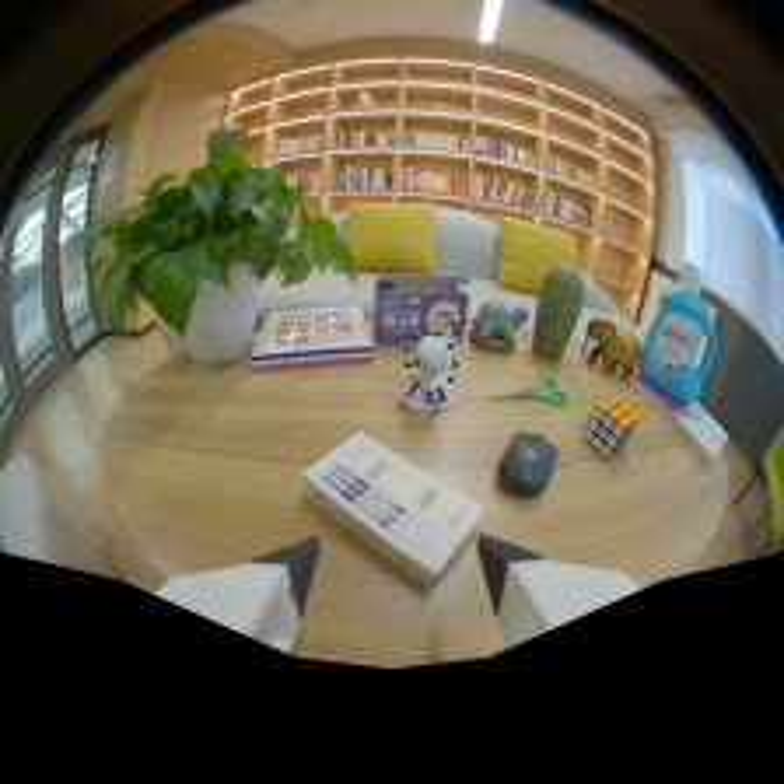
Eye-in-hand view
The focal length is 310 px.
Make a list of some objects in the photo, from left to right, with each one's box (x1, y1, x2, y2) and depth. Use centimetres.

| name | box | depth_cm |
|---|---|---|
| green potted plant | [84, 130, 357, 360] | 28.2 |
| book | [252, 304, 374, 371] | 48.0 |
| white pen box | [304, 434, 483, 584] | 22.6 |
| yellow pillow | [346, 203, 434, 273] | 115.1 |
| purple box | [374, 273, 469, 343] | 49.3 |
| cow figurine | [402, 329, 458, 413] | 34.9 |
| yellow pillow | [497, 217, 578, 294] | 110.9 |
| black computer mouse | [497, 430, 556, 497] | 26.4 |
| green scissors | [497, 378, 570, 406] | 42.2 |
| green cactus | [532, 262, 584, 360] | 44.1 |
| rubik's cube | [584, 396, 640, 458] | 29.8 |
| golden elephant figurine | [584, 318, 640, 378] | 46.1 |

